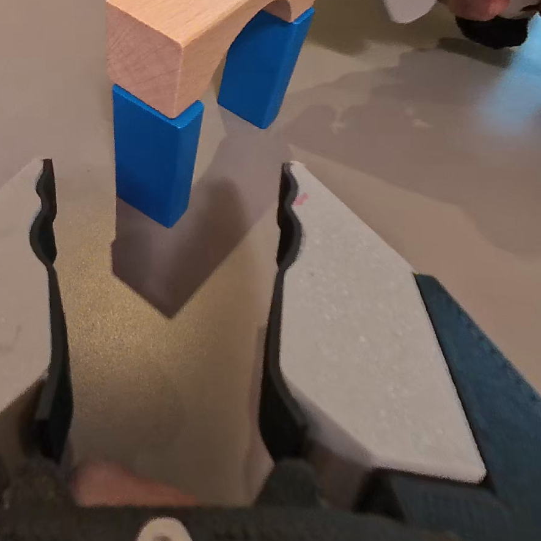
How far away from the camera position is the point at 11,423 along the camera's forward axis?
0.06 meters

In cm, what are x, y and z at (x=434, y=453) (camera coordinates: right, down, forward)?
(2.0, 2.3, 7.2)

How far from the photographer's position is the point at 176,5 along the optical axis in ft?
0.43

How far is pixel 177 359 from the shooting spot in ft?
0.58

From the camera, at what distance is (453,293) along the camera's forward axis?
0.22 m

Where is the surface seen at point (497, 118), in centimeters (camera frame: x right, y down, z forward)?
(11.6, -8.3, 28.4)

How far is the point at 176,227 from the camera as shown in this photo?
0.20 metres

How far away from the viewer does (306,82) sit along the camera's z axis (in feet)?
0.87

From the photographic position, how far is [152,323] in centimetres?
18.1

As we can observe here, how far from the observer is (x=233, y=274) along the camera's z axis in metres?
0.20

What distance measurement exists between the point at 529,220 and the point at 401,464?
0.21 meters

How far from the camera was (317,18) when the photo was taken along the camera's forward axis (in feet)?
0.97

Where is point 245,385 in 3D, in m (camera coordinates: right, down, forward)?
(-0.011, 0.039, 0.180)
